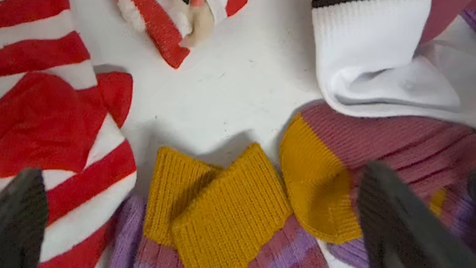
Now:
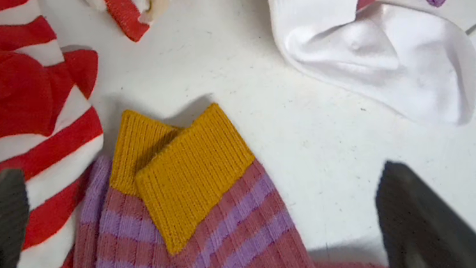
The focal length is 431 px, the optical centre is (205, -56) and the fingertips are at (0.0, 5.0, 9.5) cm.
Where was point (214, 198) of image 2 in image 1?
[252, 252]
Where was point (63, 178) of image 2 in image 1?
[92, 220]
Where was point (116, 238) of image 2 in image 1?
out of view
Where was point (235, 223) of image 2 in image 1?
out of view
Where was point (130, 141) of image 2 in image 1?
[166, 183]
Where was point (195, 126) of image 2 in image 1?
[234, 168]
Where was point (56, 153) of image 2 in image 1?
[86, 191]
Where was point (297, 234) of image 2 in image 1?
out of view
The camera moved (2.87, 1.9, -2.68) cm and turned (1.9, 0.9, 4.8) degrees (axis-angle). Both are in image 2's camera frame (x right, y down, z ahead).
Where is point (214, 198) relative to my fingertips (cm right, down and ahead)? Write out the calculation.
Same point in image 1: (252, 252)
Lens distortion: small
With the camera's turn undone = (252, 252) rotated by (-1.9, -0.9, -4.8) degrees = (273, 269)
Parallax in y = 269 − 198 = 71 px
Pixels from centre = 269 − (-56) = 325 px
Depth = (focal length × move down − pixels from centre × move ahead) ÷ parallax = (431 × 1.9 − 325 × (-2.68)) ÷ 71 = (818.9 − (-871)) ÷ 71 = 1689.9 ÷ 71 = 23.8 cm
Right of the camera ≈ 0.5 cm
Down from the camera ≈ 13.2 cm
Offset = (right, down, depth) − fingertips = (0.5, 13.2, 23.8) − (0.0, 5.0, 9.5) = (0.5, 8.2, 14.3) cm
If I closed now, would that point be between the fingertips? no
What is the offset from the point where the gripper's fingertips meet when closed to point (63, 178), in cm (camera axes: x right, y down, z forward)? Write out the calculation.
Same point in image 1: (92, 220)
Lens distortion: small
With the camera's turn undone = (92, 220) rotated by (-1.9, -0.9, -4.8) degrees = (107, 251)
Parallax in y = 251 − 178 = 73 px
Pixels from centre = 251 − (-56) = 307 px
Depth = (focal length × move down − pixels from centre × move ahead) ÷ parallax = (431 × 1.9 − 307 × (-2.68)) ÷ 73 = (818.9 − (-822.76)) ÷ 73 = 1641.66 ÷ 73 = 22.5 cm
Right of the camera ≈ -7.4 cm
Down from the camera ≈ 11.4 cm
Offset = (right, down, depth) − fingertips = (-7.4, 11.4, 22.5) − (0.0, 5.0, 9.5) = (-7.4, 6.4, 13.0) cm
If I closed now, would that point be between the fingertips? no
